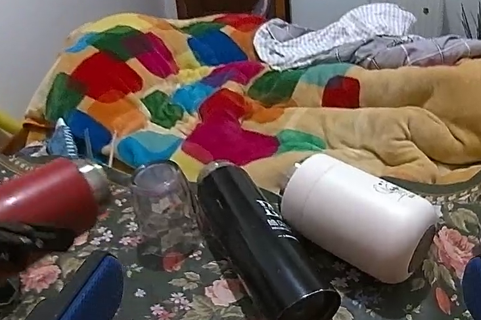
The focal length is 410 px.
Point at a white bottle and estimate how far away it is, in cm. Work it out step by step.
Position in the image: (361, 218)
Edges: (339, 257), (375, 176)
Span in pixels = √((375 - 339)² + (257 - 176)²) = 89 px
Physical span ≈ 7.9 cm
Distance = focal length × physical span / span in pixels = 410 × 7.9 / 89 = 36.4 cm
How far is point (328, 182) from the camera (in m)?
0.367
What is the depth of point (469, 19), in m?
2.021
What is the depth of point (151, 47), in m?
0.990
